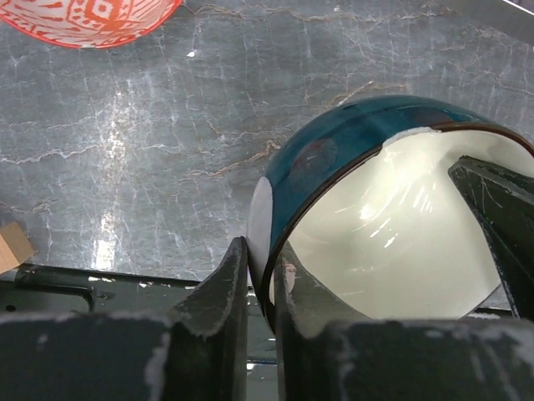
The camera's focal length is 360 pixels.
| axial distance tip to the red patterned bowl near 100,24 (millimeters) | 133 |
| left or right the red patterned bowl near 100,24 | left |
